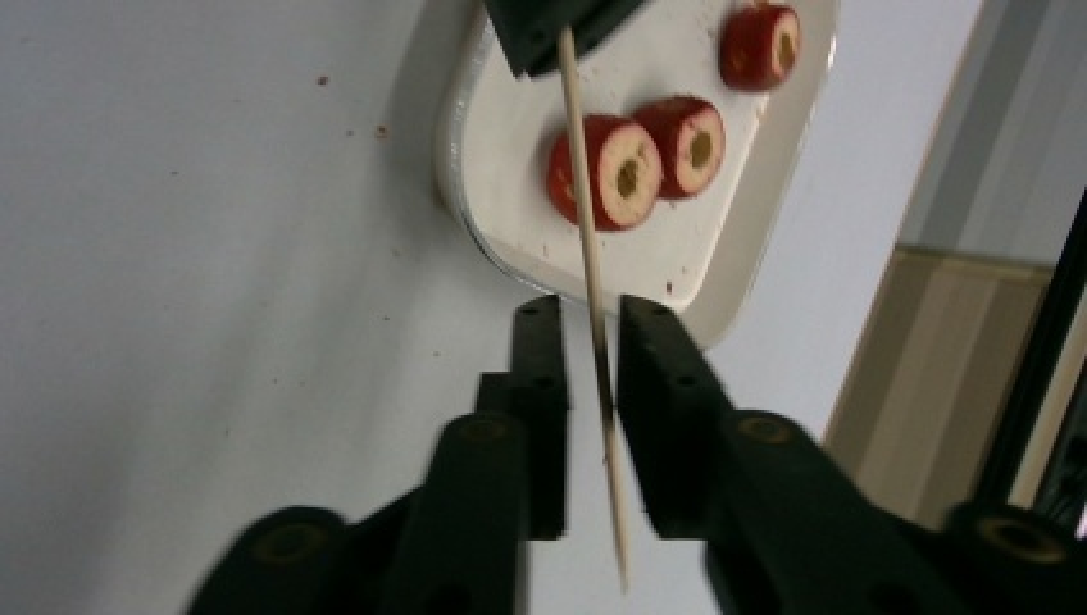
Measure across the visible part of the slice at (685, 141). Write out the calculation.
Physical size ≈ 2.8 cm
Endpoints: (671, 97), (702, 189)
Size in pixels = √((702 - 671)² + (189 - 97)²) = 97 px
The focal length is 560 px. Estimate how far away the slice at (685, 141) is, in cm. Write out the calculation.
Distance = focal length · physical size / size in pixels = 560 · 2.8 / 97 = 16.2 cm
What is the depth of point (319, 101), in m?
0.108
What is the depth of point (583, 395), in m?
0.191
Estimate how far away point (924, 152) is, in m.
0.411
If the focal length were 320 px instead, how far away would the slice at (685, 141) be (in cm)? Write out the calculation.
Distance = focal length · physical size / size in pixels = 320 · 2.8 / 97 = 9.2 cm
